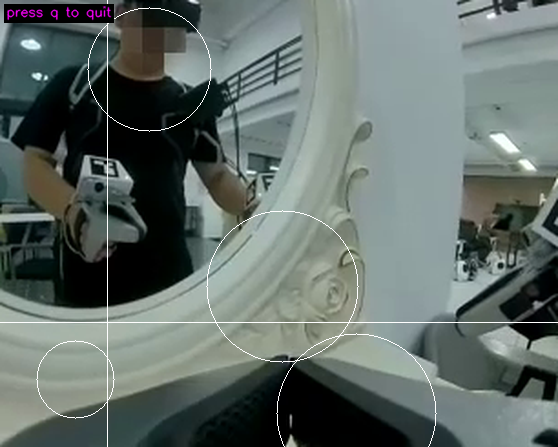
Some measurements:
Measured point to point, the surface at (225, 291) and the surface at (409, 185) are 0.382 m apart.
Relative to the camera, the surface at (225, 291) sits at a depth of 0.251 m.
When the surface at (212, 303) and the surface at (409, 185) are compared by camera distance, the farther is the surface at (409, 185).
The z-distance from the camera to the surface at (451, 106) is 0.591 m.
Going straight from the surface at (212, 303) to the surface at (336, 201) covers 0.187 m.
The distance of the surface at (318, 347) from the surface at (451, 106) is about 0.643 m.
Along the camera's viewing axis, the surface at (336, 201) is 0.331 m out.
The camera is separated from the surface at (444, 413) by 0.060 m.
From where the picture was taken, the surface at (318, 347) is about 0.344 m away.
